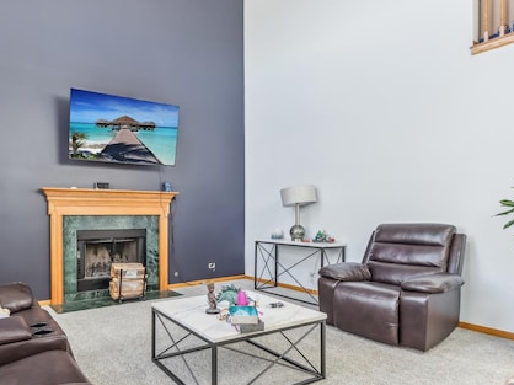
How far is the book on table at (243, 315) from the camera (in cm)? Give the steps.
Edge pixels: (229, 315), (258, 314)
True size ~ 16.9 cm
Apparent size = sqrt((258 - 229)**2 + (315 - 314)**2) = 29 px
Focal length ~ 380 px
Distance = focal length * true size / apparent size = 380 * 16.9 / 29 = 221.4 cm
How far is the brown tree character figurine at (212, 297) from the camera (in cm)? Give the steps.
Edge pixels: (211, 281), (212, 313)
True size ~ 21.7 cm
Apparent size = sqrt((212 - 211)**2 + (313 - 281)**2) = 32 px
Distance = focal length * true size / apparent size = 380 * 21.7 / 32 = 257.7 cm
